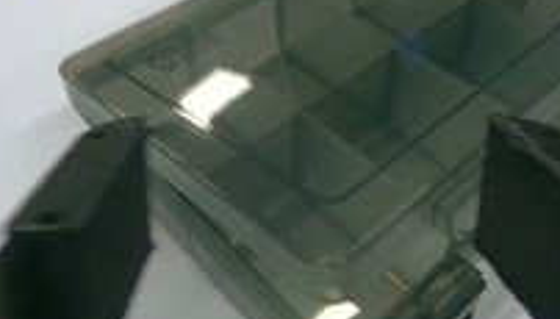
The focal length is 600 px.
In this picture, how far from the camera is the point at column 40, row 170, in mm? Around 231 millimetres.
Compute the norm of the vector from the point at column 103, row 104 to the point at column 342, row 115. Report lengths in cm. Just about 9.2 centimetres.
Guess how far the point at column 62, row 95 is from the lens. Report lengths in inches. It's 10.1 inches away.
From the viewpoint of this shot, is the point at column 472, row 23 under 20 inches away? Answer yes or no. Yes.
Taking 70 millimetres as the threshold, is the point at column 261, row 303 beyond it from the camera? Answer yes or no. Yes.
